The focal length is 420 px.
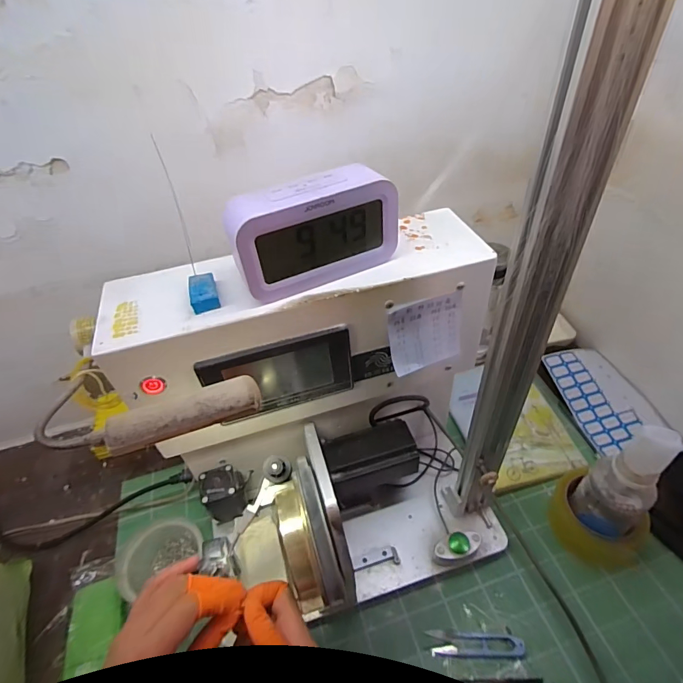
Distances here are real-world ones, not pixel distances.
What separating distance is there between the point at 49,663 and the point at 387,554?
388mm

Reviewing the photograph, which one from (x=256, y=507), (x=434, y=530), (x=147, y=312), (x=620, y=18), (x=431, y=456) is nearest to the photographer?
(x=620, y=18)

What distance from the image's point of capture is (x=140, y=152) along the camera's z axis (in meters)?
0.476

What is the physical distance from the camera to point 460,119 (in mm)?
533

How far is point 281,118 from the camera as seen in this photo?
50.4cm

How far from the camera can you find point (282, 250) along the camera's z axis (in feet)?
1.087

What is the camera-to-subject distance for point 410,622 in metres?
0.472

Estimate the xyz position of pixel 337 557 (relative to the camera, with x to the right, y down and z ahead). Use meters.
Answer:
(-0.003, 0.187, 0.363)

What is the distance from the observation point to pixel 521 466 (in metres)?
0.577

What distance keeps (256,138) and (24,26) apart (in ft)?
0.755

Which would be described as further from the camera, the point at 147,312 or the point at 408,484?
the point at 408,484

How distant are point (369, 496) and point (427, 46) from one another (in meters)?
0.554

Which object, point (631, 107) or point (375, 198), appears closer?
point (631, 107)

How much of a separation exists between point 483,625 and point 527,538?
115mm

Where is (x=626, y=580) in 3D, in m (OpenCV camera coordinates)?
(0.330, 0.277, 0.487)

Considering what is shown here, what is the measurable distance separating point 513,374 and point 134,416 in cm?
28.7

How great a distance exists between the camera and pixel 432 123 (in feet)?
1.764

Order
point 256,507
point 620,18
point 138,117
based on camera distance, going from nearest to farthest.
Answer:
point 620,18, point 256,507, point 138,117

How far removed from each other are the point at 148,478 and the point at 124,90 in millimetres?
500

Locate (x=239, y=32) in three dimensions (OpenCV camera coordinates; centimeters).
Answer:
(-10.7, -32.4, 44.1)

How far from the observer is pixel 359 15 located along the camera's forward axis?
0.460m

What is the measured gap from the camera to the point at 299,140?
20.56 inches

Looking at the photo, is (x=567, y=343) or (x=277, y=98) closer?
(x=277, y=98)
